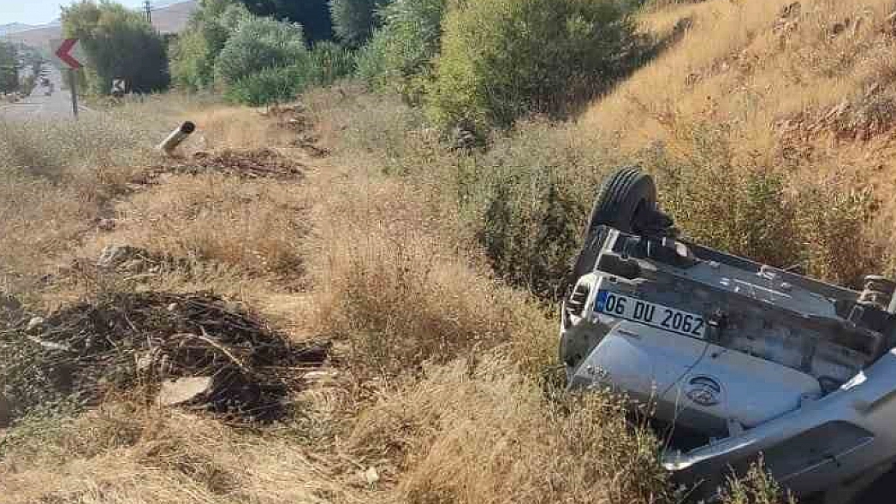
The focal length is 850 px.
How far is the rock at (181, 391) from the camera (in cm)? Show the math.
Edges: (155, 396), (213, 384)
Actual size ≈ 34.6 cm
Apparent size = sqrt((213 - 155)^2 + (396 - 384)^2) = 59 px
Distance = focal length * actual size / apparent size = 850 * 34.6 / 59 = 498.5 cm
